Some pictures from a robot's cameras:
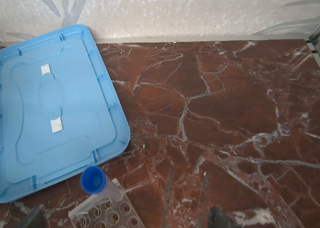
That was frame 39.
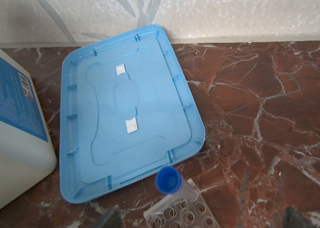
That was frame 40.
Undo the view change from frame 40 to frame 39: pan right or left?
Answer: left
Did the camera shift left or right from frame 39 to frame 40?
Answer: left
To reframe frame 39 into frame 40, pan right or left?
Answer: left
